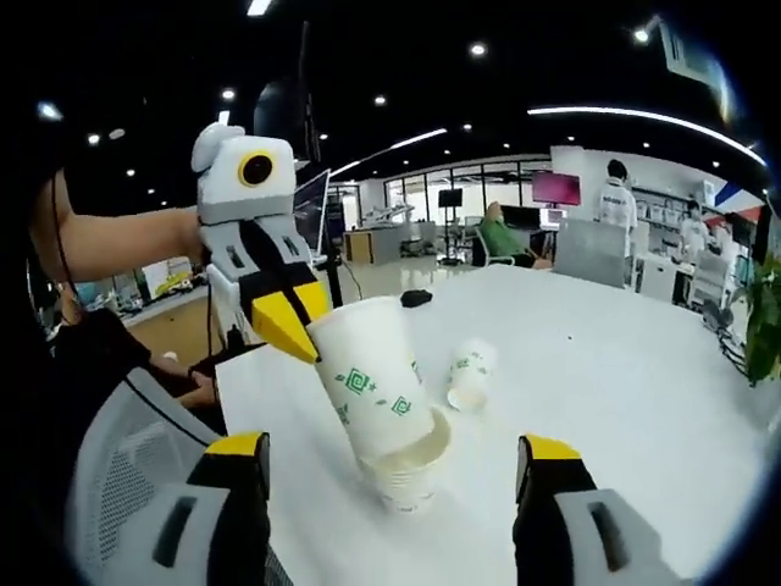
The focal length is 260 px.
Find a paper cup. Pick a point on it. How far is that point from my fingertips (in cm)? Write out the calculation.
Where the fingertips would meet: pixel (413, 418), depth: about 12.8 cm
Paper cup: pixel (372, 385), depth: about 13.6 cm
Ahead = object depth - fingertip depth = 13.6 - 12.8 = 0.8 cm
Right of the fingertips: about -2.2 cm
Down from the fingertips: about -1.6 cm
Total distance = sqrt(ahead^2 + right^2 + down^2) = sqrt(0.8^2 + (-2.2)^2 + (-1.6)^2) = 2.8 cm
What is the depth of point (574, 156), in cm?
305.8
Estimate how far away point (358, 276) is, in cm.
426.4
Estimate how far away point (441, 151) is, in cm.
487.3
